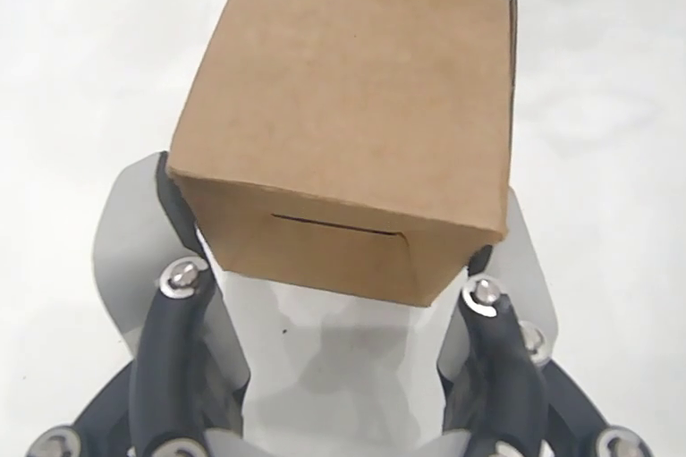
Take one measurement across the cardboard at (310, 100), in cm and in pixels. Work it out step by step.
Real size ≈ 7.6 cm
Edge pixels: (194, 81), (510, 133)
Apparent size = √((510 - 194)² + (133 - 81)²) = 320 px
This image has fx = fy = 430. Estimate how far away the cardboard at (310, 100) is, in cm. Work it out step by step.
Depth = focal length · real size / apparent size = 430 · 7.6 / 320 = 10.2 cm
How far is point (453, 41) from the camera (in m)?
0.113
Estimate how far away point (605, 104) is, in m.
0.214
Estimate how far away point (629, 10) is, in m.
0.248
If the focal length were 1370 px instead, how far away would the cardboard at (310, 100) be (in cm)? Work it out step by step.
Depth = focal length · real size / apparent size = 1370 · 7.6 / 320 = 32.5 cm
